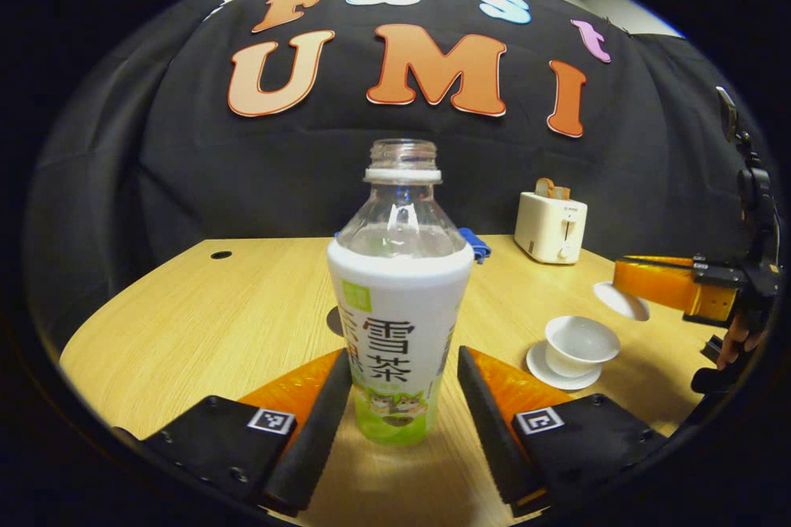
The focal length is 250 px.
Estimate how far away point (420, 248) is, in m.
0.087
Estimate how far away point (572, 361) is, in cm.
16.3
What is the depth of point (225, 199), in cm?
55.5
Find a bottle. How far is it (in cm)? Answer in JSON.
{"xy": [398, 253], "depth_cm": 8.6}
